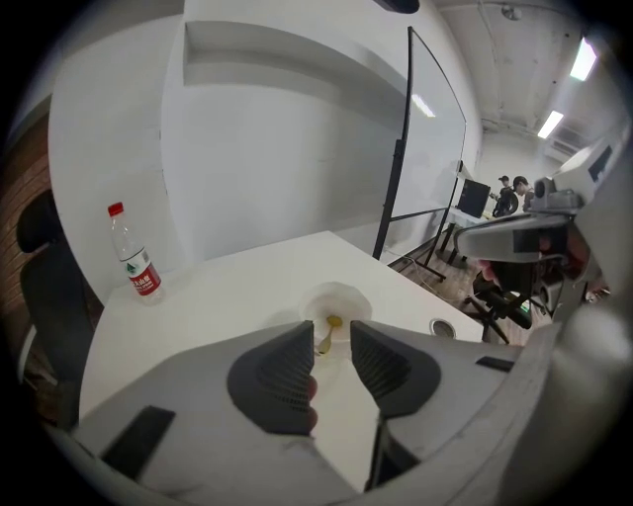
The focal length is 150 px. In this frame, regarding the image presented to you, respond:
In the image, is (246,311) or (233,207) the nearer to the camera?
(246,311)

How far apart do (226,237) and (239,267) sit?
214 mm

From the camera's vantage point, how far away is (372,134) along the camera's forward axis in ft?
2.27

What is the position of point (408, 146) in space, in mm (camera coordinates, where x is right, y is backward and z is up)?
(350, -482, 421)

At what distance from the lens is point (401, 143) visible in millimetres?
463

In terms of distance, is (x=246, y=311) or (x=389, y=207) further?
(x=389, y=207)

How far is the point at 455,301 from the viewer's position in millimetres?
1217

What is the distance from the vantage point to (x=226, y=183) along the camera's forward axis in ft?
1.42

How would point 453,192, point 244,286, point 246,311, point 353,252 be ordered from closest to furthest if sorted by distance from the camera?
point 246,311 → point 244,286 → point 353,252 → point 453,192

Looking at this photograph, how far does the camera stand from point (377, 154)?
2.542 ft

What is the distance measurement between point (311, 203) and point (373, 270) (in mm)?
446

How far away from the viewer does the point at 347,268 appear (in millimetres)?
400

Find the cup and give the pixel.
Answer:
(336, 300)

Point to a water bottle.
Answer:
[134,260]

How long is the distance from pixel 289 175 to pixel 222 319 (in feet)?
1.80

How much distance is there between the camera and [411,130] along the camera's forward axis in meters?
0.45

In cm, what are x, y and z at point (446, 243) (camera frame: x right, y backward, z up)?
(208.1, -208.4, 11.4)

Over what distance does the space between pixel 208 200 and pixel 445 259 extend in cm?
268.6

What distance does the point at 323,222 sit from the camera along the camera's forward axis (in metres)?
0.78
